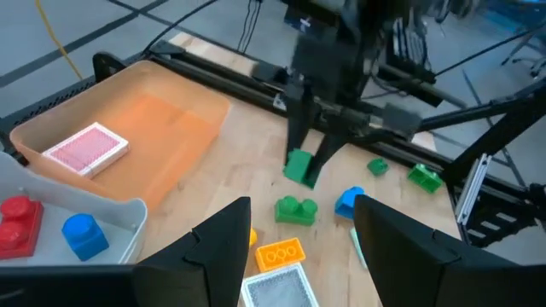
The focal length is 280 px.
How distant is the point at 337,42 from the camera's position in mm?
222

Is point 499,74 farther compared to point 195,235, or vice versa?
point 499,74

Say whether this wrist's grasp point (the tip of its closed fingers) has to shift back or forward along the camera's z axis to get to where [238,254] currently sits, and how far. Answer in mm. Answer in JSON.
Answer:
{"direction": "back", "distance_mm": 25}

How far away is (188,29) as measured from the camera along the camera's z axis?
94.59 inches

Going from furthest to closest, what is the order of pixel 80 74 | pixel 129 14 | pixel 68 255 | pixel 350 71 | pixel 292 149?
pixel 129 14, pixel 80 74, pixel 68 255, pixel 292 149, pixel 350 71

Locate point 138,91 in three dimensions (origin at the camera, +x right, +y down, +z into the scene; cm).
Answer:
(-26.0, -12.3, 52.3)

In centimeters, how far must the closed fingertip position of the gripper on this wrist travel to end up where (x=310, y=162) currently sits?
18.2

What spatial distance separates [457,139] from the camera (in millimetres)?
2436

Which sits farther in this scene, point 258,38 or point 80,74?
point 258,38

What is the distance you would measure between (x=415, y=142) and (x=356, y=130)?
50.4cm

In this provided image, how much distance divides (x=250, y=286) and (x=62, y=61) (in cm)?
204.3

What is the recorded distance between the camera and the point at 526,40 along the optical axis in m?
4.087

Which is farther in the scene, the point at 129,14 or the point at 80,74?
the point at 129,14

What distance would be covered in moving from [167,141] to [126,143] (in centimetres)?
6.9

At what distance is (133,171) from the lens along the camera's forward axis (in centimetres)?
42.2

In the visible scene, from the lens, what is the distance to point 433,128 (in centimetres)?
55.2

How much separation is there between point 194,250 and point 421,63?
92.0 centimetres

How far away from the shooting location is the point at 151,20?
7.672 feet

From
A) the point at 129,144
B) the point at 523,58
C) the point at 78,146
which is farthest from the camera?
the point at 523,58

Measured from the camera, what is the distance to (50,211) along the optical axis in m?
0.350

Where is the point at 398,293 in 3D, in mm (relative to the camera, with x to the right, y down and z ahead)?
(33, 37, 74)

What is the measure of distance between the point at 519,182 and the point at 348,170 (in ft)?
8.308

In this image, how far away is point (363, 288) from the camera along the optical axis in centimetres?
40.6

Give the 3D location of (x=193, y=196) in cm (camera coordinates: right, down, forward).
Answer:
(-12.6, 6.2, 42.5)

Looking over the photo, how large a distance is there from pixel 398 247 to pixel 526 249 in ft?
7.903

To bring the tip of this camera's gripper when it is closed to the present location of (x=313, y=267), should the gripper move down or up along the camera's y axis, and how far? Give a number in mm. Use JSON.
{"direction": "down", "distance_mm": 144}

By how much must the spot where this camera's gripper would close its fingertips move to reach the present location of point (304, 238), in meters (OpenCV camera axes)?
(0.037, 0.110, 0.325)
